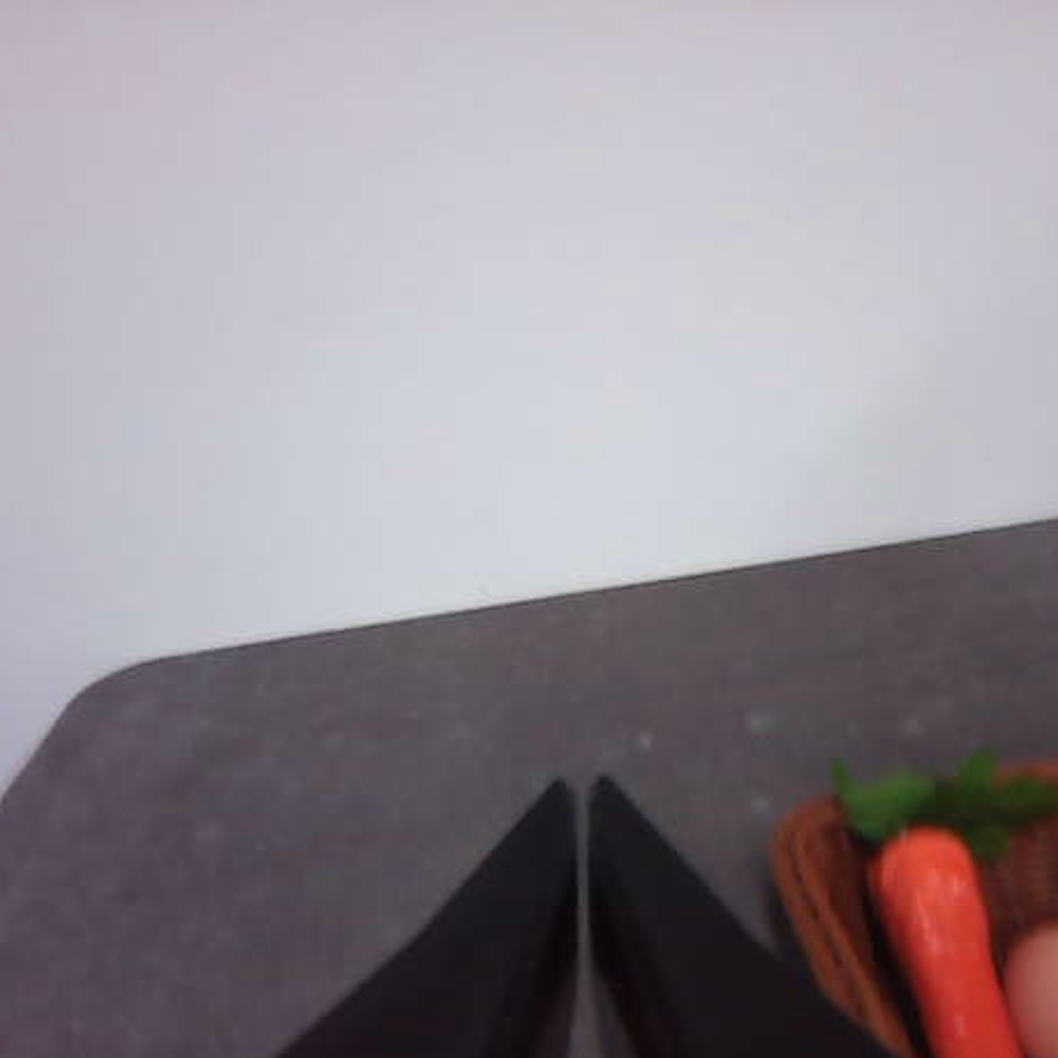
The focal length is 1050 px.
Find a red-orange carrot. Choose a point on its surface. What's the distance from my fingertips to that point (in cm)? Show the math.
Where the fingertips would meet: pixel (591, 807), depth: about 12.3 cm
Red-orange carrot: pixel (922, 876), depth: about 37.4 cm
Forward = object depth - fingertip depth = 37.4 - 12.3 = 25.1 cm
Right of the fingertips: about 12.0 cm
Down from the fingertips: about 8.5 cm
Total distance = sqrt(forward^2 + right^2 + down^2) = sqrt(25.1^2 + 12.0^2 + 8.5^2) = 29.1 cm
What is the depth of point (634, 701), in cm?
63.4
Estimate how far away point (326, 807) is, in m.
0.577
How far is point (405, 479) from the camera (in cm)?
72.1
